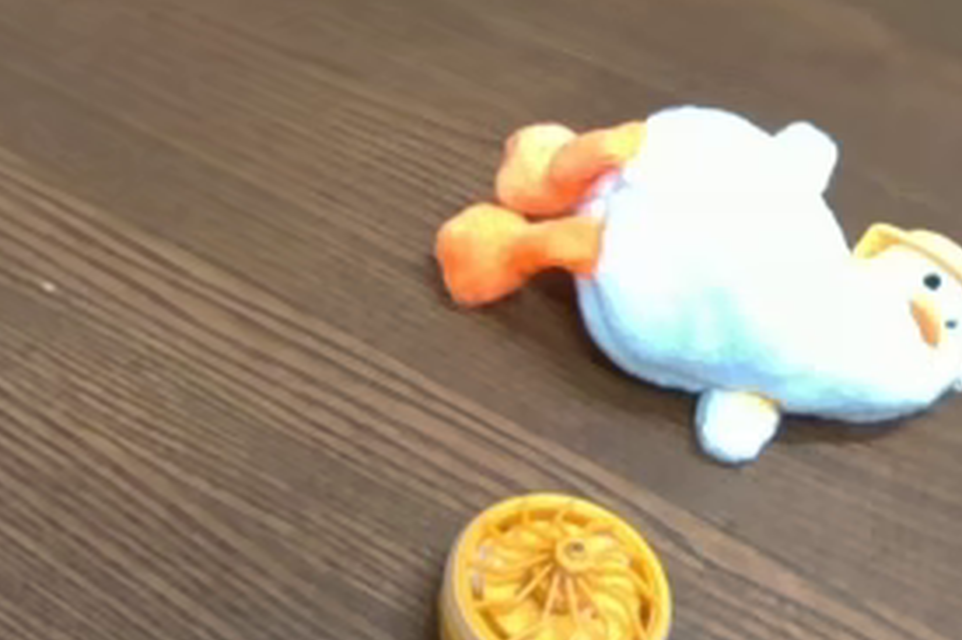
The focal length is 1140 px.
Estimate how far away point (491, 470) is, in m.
0.305
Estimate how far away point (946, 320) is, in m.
0.338
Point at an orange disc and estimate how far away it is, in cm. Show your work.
Location: (554, 613)
Edge pixels: (439, 615), (669, 615)
Apparent size = 669 − 439 = 230 px
Physical size ≈ 5.1 cm
Depth = focal length × physical size ÷ apparent size = 1140 × 5.1 ÷ 230 = 25.3 cm
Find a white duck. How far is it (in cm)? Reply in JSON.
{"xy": [764, 302], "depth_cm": 30.8}
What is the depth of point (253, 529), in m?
0.273
